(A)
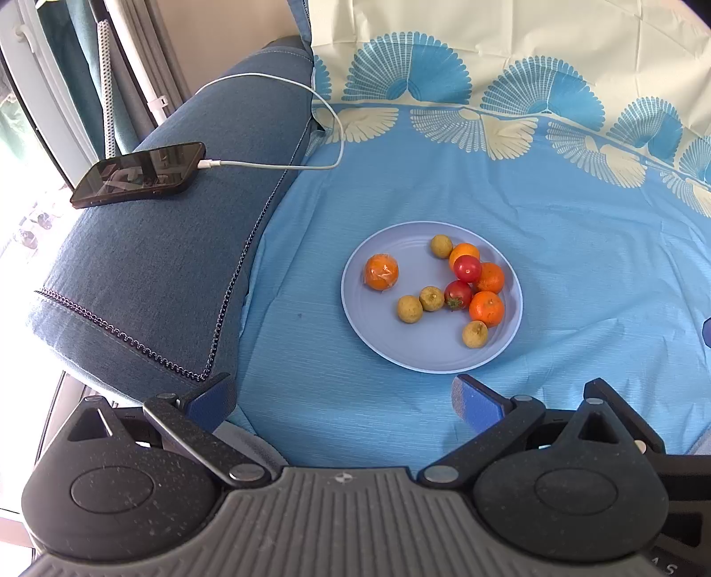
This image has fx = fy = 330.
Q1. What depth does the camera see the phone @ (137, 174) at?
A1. 0.271 m.

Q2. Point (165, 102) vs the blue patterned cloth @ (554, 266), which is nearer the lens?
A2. The blue patterned cloth @ (554, 266).

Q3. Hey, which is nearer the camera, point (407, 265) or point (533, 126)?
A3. Point (407, 265).

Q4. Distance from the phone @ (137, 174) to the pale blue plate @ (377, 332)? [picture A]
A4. 0.298 m.

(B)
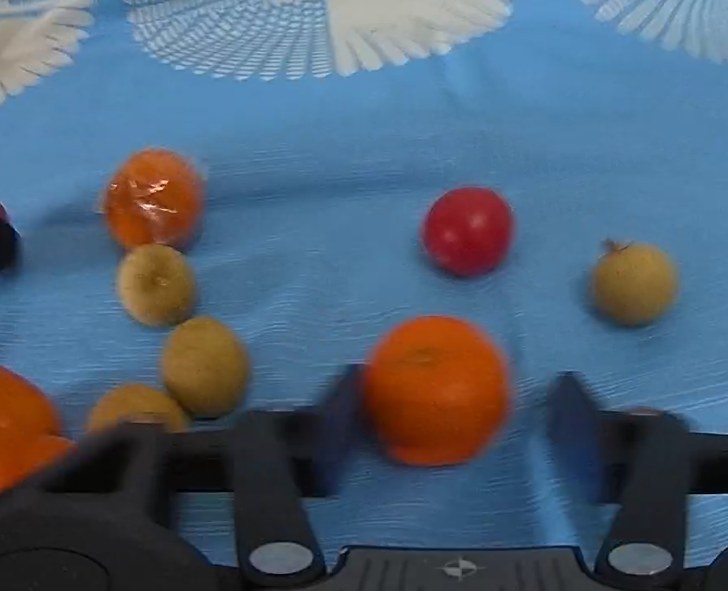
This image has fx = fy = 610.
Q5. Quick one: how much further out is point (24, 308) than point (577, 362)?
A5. 0.033 m.

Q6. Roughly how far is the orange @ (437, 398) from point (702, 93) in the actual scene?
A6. 0.252 m.

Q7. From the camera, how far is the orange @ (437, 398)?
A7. 0.121 m.

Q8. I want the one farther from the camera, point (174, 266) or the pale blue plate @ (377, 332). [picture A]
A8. The pale blue plate @ (377, 332).

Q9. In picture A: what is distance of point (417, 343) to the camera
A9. 0.321 m.

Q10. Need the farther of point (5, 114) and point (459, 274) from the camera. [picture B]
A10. Point (5, 114).

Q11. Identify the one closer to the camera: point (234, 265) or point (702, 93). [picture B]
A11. Point (234, 265).

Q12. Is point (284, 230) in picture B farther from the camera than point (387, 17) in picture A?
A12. No.

